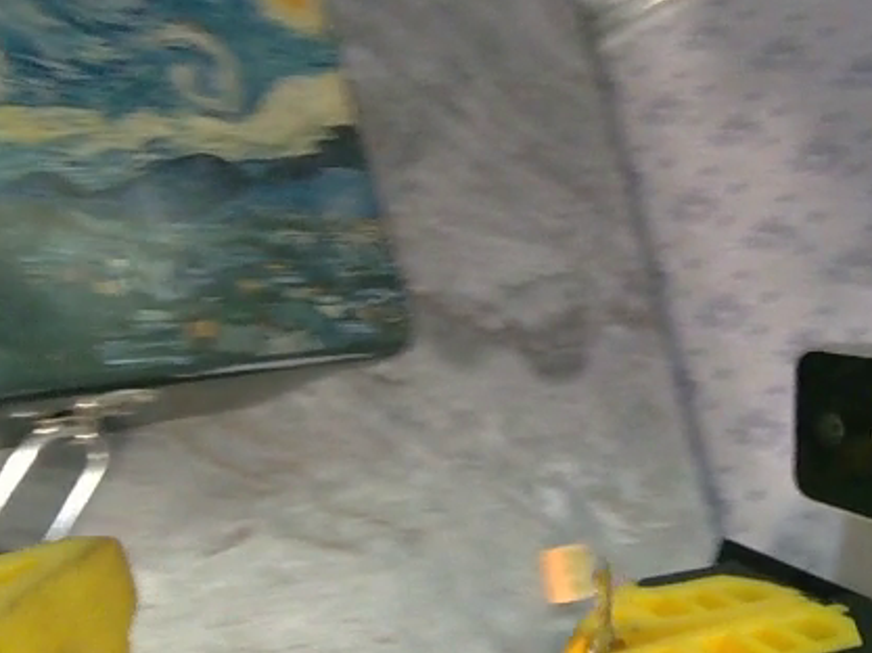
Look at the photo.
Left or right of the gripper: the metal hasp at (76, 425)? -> Left
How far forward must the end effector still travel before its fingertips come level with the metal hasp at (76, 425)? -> Roughly 11.4 cm
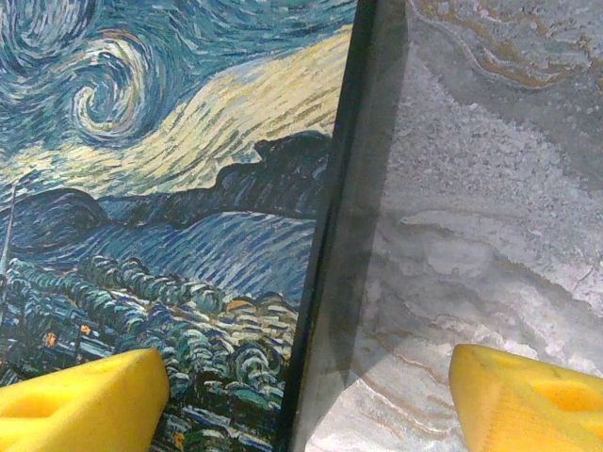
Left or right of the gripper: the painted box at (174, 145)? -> Left
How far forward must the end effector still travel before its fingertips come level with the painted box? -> Roughly 2.6 cm
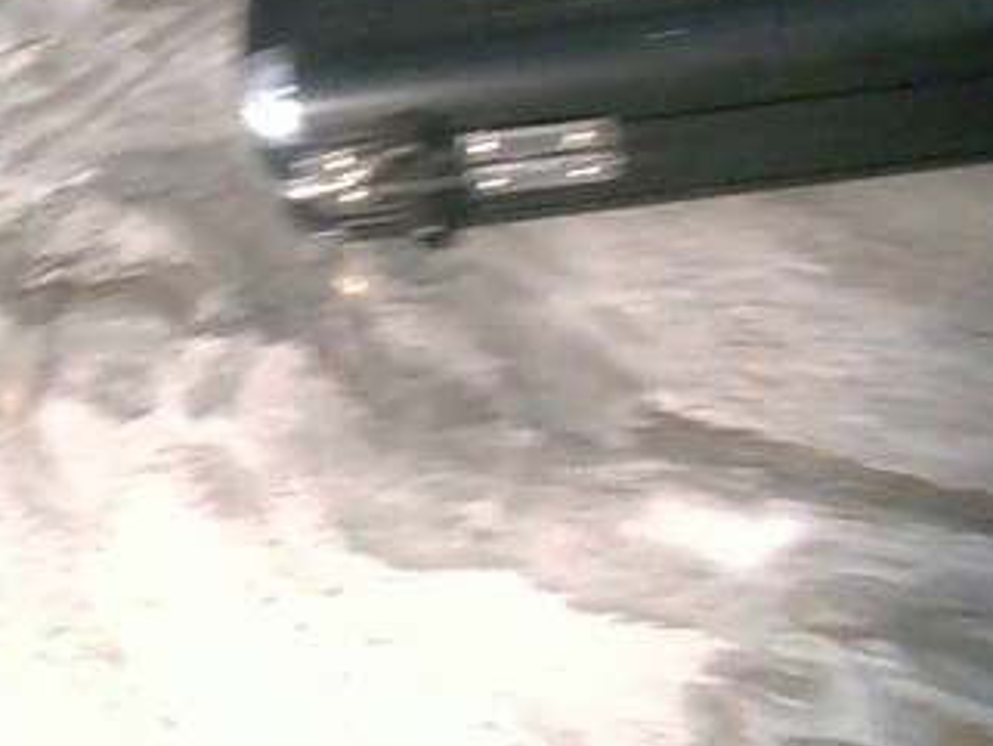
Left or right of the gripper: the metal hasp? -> Left
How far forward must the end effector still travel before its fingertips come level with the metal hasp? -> Roughly 18.8 cm
